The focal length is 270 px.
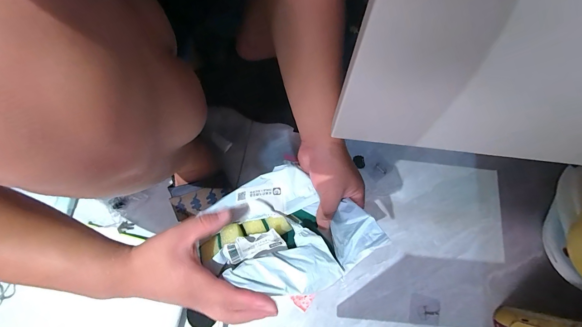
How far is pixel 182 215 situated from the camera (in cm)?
52.7

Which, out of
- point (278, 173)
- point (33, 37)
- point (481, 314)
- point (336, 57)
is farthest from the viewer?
point (481, 314)

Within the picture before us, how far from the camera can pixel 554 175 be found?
1.744ft

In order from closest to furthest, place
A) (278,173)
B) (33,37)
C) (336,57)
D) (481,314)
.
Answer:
(33,37), (336,57), (278,173), (481,314)

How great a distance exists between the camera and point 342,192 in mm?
365

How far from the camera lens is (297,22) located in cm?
34.0

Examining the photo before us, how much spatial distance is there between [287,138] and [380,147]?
8.78 inches

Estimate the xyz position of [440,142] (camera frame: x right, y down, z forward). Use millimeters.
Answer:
(167, -23, 302)

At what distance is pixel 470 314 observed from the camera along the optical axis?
516 millimetres

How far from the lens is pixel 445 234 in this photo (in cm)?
57.4

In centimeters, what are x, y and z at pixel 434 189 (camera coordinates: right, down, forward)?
(32.8, 6.1, 61.7)

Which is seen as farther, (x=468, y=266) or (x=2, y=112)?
(x=468, y=266)

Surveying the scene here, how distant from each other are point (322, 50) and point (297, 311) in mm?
471

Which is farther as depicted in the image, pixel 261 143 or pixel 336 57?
pixel 261 143

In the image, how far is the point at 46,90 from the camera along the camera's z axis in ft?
0.415

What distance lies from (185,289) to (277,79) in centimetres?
51.9

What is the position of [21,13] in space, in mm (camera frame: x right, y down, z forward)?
(-115, -64, 115)

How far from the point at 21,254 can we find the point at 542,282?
82.0 centimetres

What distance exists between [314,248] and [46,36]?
293 mm

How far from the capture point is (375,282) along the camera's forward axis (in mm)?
551

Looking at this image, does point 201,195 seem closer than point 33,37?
No

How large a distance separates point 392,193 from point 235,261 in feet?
1.343

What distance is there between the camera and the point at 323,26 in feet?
1.097
